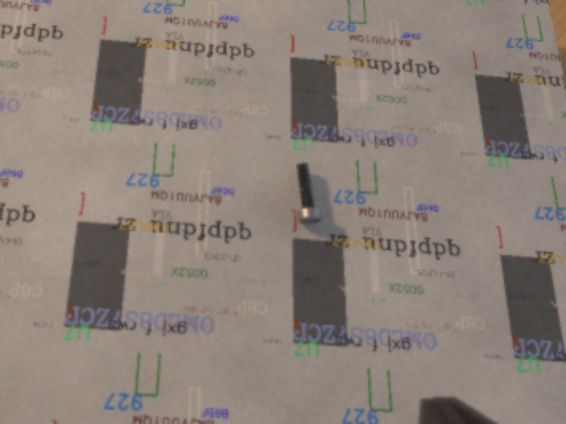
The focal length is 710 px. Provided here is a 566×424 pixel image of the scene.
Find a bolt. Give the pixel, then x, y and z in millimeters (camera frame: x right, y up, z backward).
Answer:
(306, 198), at (7, 4, -221)

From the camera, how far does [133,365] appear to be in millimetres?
198

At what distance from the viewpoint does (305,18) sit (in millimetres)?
252

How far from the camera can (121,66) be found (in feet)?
0.754

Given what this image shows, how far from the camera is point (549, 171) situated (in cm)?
25.0

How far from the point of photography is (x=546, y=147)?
0.253 meters

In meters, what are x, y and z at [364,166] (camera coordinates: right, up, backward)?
(0.026, 0.015, -0.236)

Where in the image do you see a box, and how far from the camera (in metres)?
(182, 262), 0.211 metres

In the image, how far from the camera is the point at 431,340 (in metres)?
0.220

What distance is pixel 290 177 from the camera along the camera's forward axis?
229mm

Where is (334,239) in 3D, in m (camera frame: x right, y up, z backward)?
(0.015, -0.008, -0.224)

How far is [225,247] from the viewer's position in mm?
216
